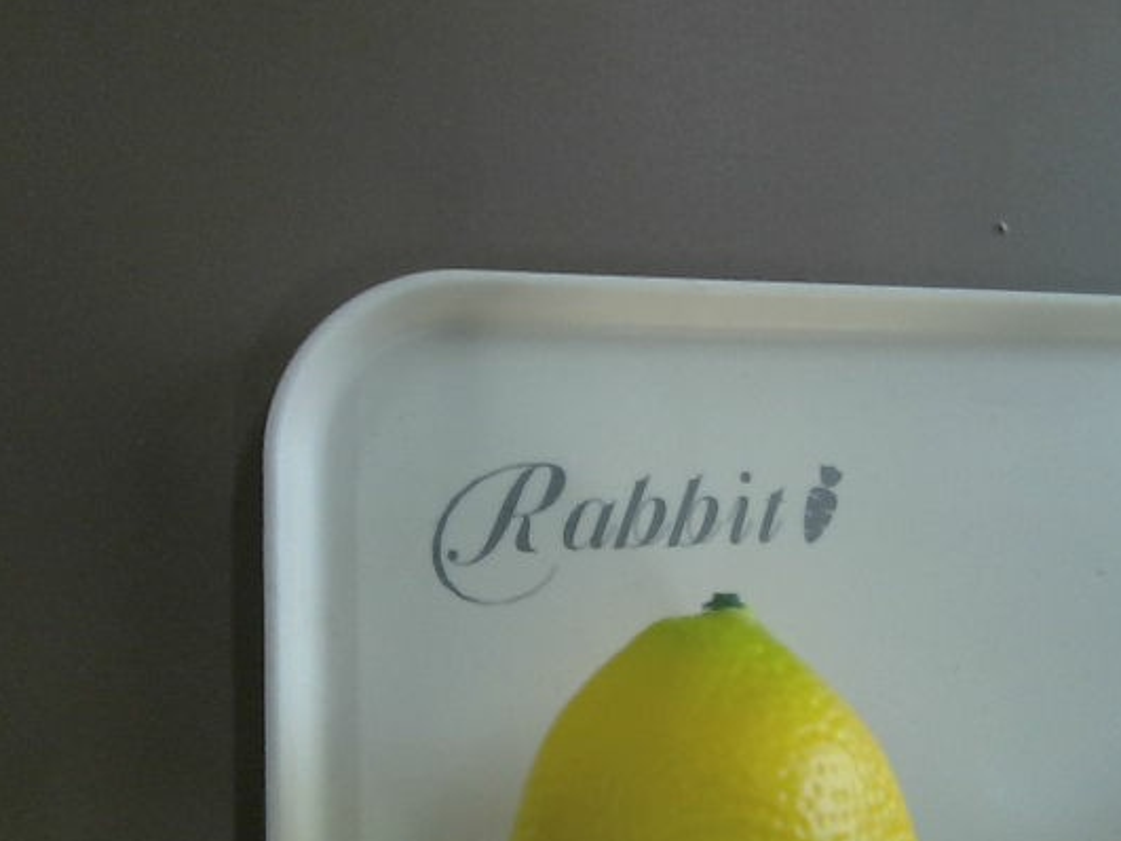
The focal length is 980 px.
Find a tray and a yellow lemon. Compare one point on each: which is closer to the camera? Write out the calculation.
Tray: pixel (385, 493), depth ≈ 18.9 cm
Yellow lemon: pixel (710, 791), depth ≈ 12.2 cm
Depths: 12.2 < 18.9
Closer: yellow lemon
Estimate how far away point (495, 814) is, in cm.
19.0
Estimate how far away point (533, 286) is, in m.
0.194
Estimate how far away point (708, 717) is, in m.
0.128
